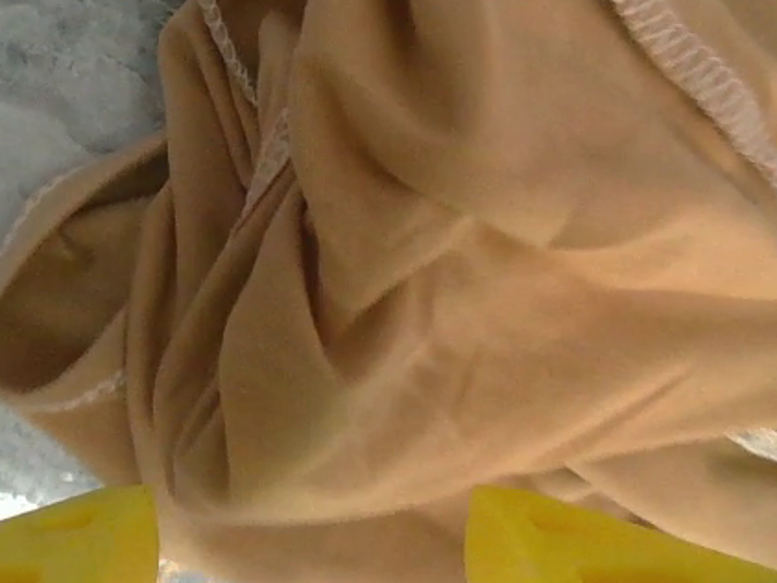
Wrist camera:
The tan cloth seen at [523, 85] is positioned to the gripper's right.
In the gripper's forward direction, the gap from the tips to the tan cloth seen at [523, 85] measures 3 cm.
In tool coordinates, the vertical delta from the gripper's pointing axis to the tan cloth seen at [523, 85] is 5 cm up.
